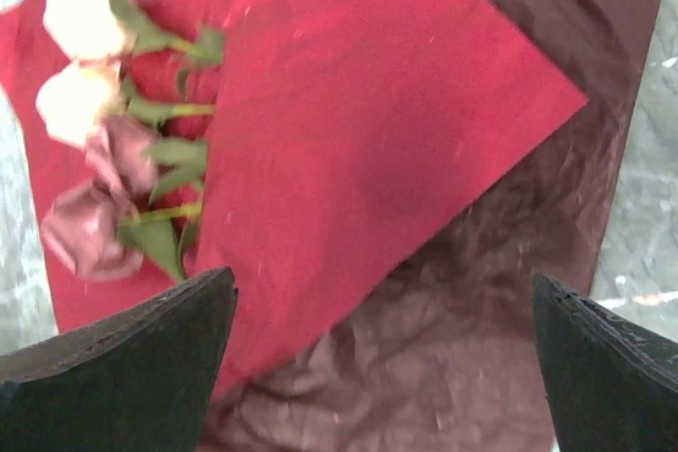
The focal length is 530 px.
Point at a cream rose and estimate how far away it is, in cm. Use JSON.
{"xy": [77, 97], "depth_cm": 27.6}
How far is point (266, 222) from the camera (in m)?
0.24
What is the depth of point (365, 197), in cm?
20.8
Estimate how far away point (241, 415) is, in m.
0.26
